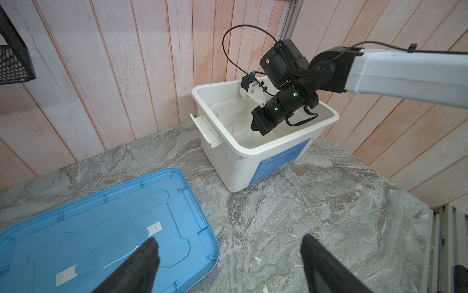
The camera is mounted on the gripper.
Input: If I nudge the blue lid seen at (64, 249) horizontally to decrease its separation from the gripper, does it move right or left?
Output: right
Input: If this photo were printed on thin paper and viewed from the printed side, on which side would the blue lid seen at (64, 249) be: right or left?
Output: left
